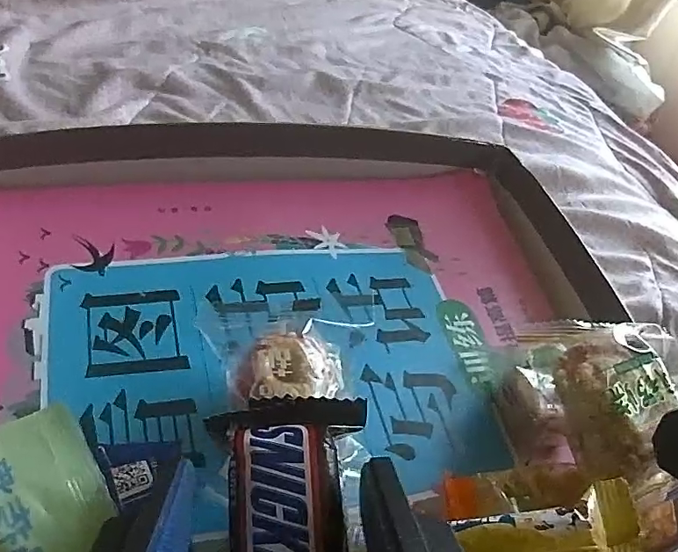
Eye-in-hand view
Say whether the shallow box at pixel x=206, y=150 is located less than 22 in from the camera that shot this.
yes

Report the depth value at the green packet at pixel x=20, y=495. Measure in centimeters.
11 cm

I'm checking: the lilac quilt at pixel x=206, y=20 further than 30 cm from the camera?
yes

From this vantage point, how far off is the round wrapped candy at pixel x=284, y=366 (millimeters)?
152 mm

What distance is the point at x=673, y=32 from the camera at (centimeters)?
140 cm

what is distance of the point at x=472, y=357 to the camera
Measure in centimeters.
22 cm

